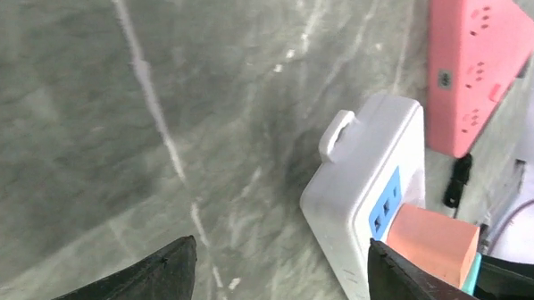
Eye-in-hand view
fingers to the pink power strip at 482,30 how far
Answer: The gap is 25.0 centimetres.
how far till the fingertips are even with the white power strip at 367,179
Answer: 3.7 centimetres from the fingertips.
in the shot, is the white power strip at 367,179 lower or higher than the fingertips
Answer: The white power strip at 367,179 is higher in the shot.
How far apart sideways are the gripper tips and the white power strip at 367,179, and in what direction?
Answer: 3.8 centimetres to the right.
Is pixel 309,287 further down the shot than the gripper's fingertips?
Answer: Yes.
